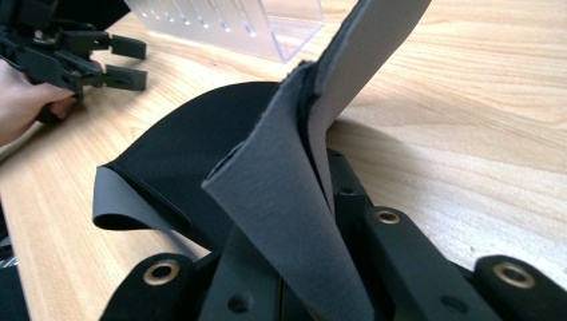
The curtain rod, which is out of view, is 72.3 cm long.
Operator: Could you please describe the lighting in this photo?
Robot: The scene is brightly lit, with soft shadows on the wooden surface.
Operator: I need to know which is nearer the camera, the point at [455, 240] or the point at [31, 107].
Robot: the point at [455, 240]
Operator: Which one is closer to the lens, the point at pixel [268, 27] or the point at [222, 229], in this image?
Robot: the point at [222, 229]
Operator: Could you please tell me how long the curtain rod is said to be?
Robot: The curtain rod is said to be 72.3 cm long.
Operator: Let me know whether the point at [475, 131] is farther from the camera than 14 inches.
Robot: no
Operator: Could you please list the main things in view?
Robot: A piece of grey and black fabric-like material, black gripper jaws, a clear plastic item with slots, and a hand with a black device are on or above a wooden surface.
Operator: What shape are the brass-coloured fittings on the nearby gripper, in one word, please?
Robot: Round
